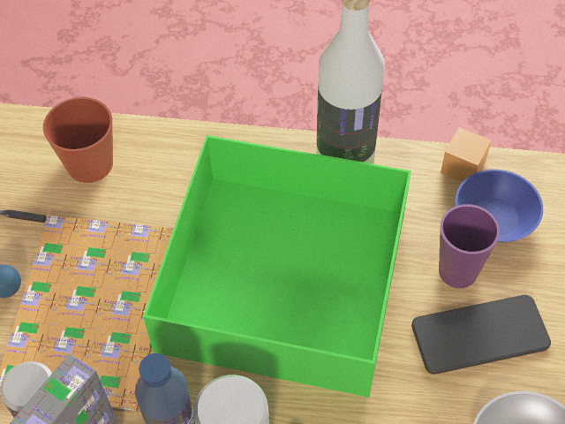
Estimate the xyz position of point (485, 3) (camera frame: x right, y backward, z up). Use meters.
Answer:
(0.563, -2.642, 0.577)

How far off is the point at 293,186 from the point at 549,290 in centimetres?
33.7

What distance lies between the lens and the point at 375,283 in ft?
3.747

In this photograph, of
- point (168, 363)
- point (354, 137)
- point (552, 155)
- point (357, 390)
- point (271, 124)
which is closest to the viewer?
point (168, 363)

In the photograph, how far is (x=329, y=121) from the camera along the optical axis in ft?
3.720

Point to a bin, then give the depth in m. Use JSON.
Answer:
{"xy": [281, 265], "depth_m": 1.157}

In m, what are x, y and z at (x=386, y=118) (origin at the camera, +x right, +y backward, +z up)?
(0.264, -2.420, 0.237)

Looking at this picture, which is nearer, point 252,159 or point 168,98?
point 252,159

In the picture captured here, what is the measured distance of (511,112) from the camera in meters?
2.425

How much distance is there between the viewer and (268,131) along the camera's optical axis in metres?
1.277

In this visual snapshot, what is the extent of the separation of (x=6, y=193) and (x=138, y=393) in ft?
1.353

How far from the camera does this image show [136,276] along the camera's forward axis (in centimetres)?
114.4

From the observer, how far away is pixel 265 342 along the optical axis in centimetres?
100.7

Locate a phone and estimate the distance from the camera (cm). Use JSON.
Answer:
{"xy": [480, 334], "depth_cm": 109.7}

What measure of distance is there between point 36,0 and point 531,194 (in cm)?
188.4

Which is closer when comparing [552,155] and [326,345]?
[326,345]

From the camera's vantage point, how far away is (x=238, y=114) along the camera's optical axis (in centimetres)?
243.5

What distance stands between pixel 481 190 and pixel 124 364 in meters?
0.492

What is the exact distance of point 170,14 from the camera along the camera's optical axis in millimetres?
2637
